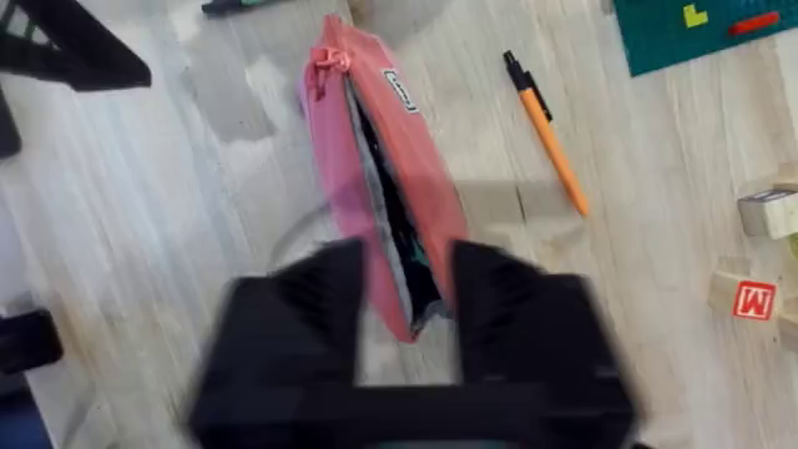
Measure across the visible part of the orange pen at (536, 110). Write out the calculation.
Actual span ≈ 14.5 cm
Edges: (508, 52), (587, 213)
Span in pixels = √((587 − 508)² + (213 − 52)²) = 179 px
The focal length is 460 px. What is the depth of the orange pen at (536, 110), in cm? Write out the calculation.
Distance from the camera = focal length × actual span / span in pixels = 460 × 14.5 / 179 = 37.3 cm
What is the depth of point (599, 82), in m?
0.368
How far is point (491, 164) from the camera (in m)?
0.375
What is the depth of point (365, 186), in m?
0.287
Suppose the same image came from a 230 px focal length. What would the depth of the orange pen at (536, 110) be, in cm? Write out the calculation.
Distance from the camera = focal length × actual span / span in pixels = 230 × 14.5 / 179 = 18.6 cm
